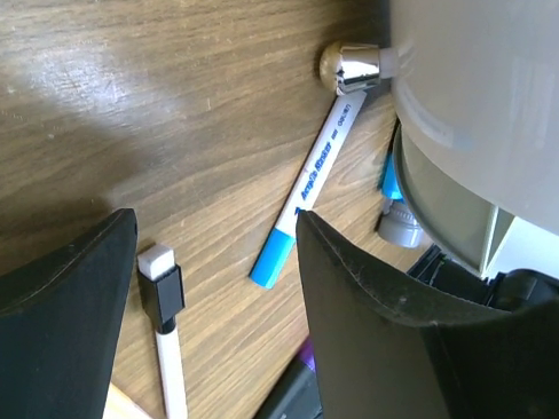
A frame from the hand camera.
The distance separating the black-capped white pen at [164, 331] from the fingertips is 6 cm.
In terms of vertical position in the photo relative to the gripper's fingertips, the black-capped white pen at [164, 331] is further down.
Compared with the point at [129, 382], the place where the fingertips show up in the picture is higher.
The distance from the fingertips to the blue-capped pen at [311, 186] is 10 cm.
